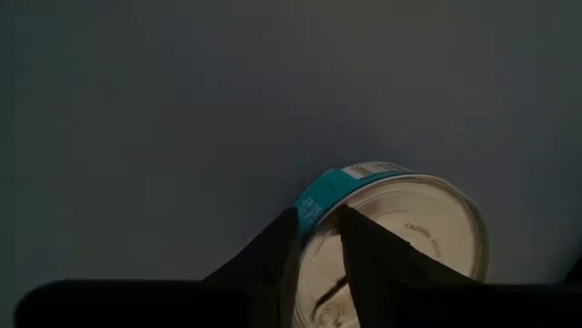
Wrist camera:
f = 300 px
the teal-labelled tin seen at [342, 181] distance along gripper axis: 0.010 m
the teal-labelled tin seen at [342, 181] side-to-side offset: 0.008 m to the right
